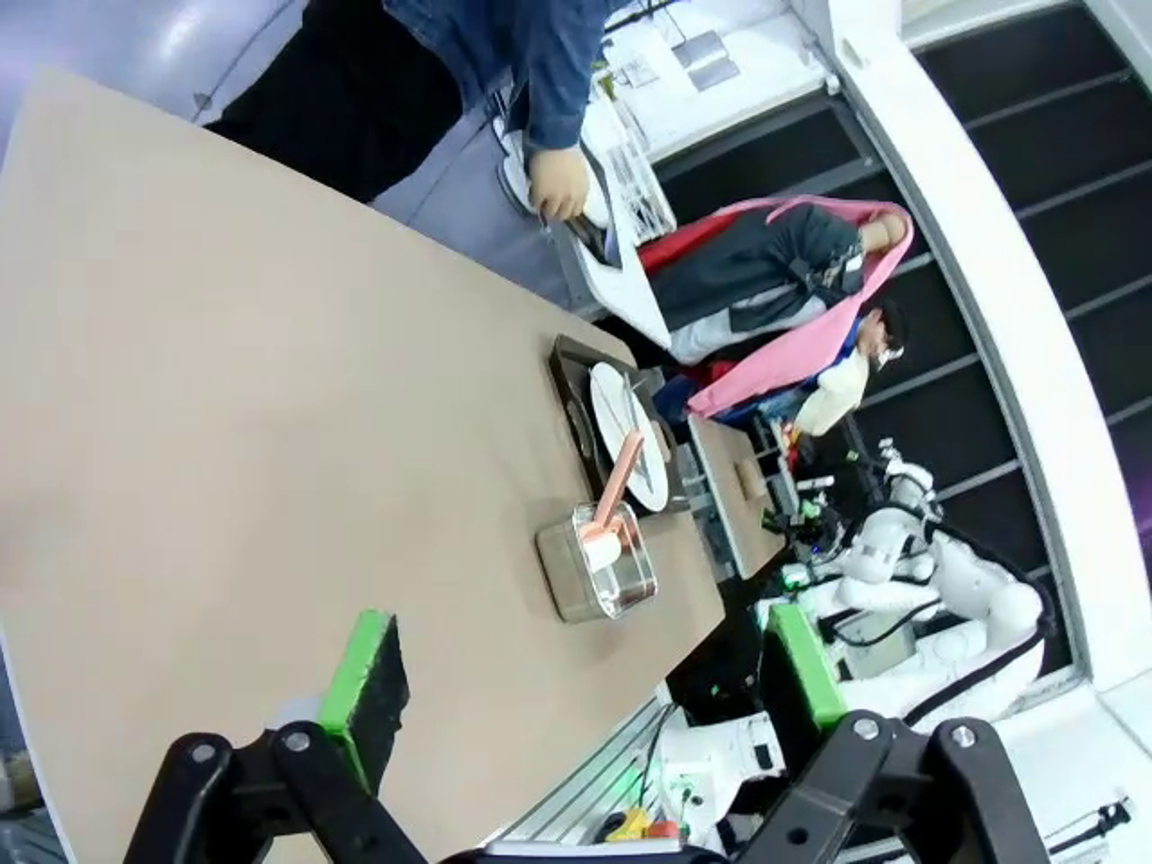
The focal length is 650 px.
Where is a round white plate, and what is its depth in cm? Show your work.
Pixel: (650, 495)
Edge pixels: (594, 367), (663, 506)
Size in the image = √((663 - 594)² + (506 - 367)²) = 155 px
Real size ≈ 25.5 cm
Depth = focal length · real size / size in the image = 650 · 25.5 / 155 = 106.9 cm
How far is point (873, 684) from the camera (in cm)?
93.3
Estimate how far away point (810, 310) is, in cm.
203.9
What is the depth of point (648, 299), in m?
1.832
